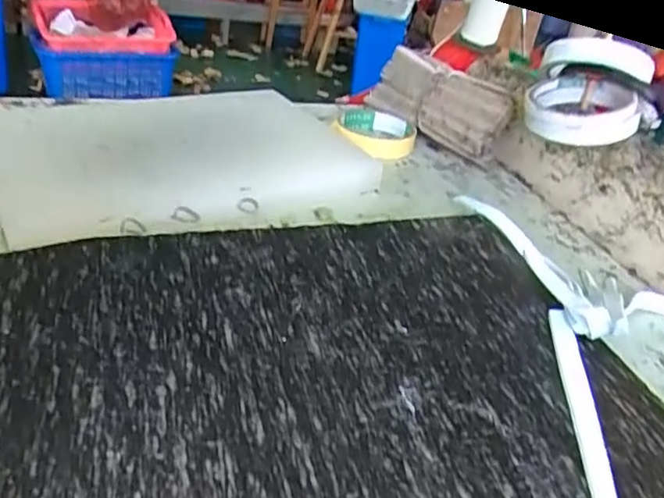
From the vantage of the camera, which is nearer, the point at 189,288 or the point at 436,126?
the point at 189,288

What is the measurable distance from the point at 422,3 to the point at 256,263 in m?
2.099

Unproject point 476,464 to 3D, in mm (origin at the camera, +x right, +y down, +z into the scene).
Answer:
(65, 97, 263)

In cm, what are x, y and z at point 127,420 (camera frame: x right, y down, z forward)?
(-9.3, 7.8, 26.6)

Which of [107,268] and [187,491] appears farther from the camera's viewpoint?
[107,268]

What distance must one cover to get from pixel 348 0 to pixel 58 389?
6.583 ft

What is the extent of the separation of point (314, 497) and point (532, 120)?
371mm

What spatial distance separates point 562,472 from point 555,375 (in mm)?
62

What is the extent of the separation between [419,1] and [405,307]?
2055 mm

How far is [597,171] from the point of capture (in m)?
0.495

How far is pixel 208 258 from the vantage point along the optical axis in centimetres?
37.5

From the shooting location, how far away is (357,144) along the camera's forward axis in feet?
1.761

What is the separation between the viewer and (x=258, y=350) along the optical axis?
0.311m

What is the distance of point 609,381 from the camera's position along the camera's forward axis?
12.44 inches

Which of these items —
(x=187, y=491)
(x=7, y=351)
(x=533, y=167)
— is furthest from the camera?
(x=533, y=167)

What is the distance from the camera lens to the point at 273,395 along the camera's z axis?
0.286 meters

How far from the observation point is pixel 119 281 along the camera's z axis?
1.142ft

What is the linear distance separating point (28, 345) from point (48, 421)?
0.182 ft

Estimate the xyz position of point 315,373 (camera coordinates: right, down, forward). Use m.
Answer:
(-0.009, 0.064, 0.301)

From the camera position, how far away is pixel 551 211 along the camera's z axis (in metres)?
0.530

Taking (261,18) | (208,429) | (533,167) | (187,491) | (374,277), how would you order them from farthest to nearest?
(261,18)
(533,167)
(374,277)
(208,429)
(187,491)

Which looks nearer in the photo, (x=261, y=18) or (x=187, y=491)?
(x=187, y=491)

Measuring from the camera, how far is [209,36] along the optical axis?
2.122m
